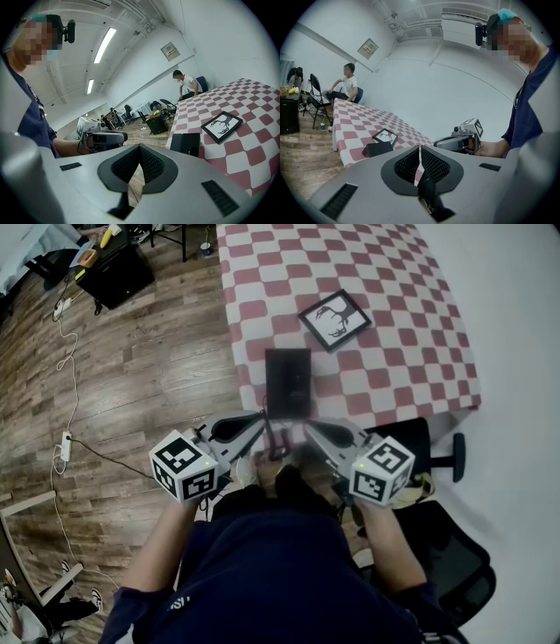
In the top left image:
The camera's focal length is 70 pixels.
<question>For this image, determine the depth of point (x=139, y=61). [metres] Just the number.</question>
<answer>2.358</answer>
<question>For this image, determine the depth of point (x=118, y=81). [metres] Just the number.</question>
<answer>3.443</answer>
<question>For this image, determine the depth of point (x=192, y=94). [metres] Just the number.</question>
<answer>1.302</answer>
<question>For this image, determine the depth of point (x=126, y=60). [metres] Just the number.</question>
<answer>2.569</answer>
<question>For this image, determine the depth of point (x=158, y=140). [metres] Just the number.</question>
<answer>1.491</answer>
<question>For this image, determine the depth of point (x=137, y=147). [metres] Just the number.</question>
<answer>0.100</answer>
